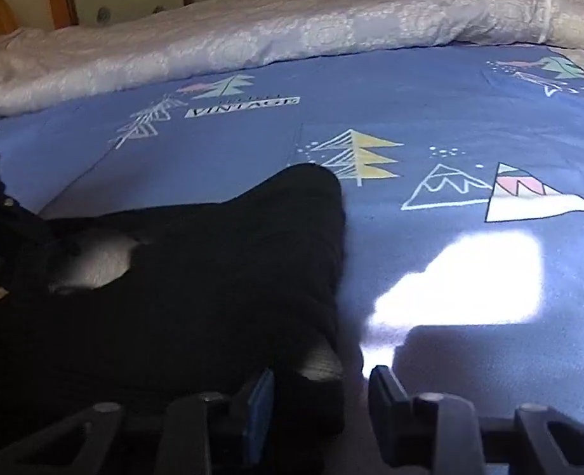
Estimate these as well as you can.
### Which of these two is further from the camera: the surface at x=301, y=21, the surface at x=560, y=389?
The surface at x=301, y=21, it's more distant.

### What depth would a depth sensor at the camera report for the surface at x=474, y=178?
Close to 12.4 inches.

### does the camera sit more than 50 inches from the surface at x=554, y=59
No

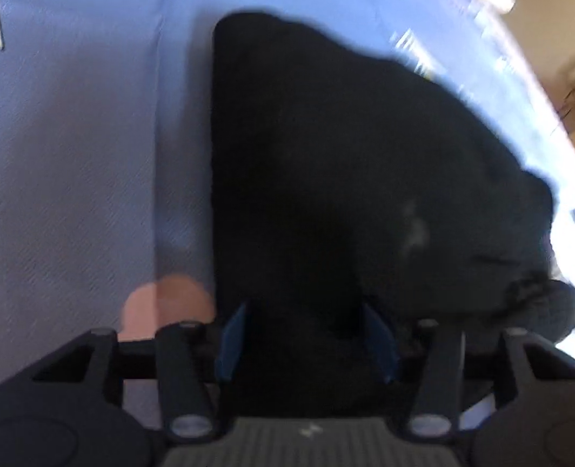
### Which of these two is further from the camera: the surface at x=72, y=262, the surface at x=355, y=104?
The surface at x=355, y=104, it's more distant.

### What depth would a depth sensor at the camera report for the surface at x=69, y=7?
Close to 7.5 inches.

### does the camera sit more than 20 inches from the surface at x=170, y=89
No

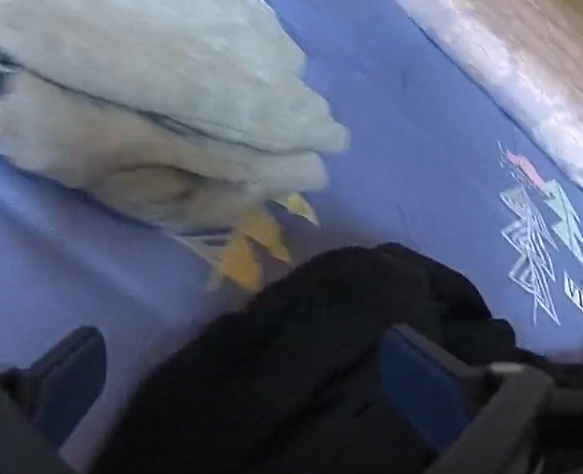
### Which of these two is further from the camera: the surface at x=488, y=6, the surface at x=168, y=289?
The surface at x=488, y=6, it's more distant.

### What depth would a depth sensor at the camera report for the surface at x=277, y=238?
Close to 13.4 inches.

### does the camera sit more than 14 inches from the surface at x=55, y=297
No

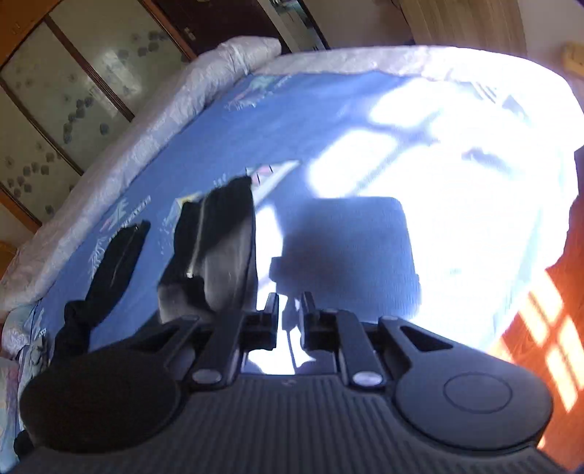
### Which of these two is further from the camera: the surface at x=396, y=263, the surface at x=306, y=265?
The surface at x=306, y=265, it's more distant.

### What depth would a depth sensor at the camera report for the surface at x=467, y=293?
Close to 6.1 inches.

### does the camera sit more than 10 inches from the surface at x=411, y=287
No

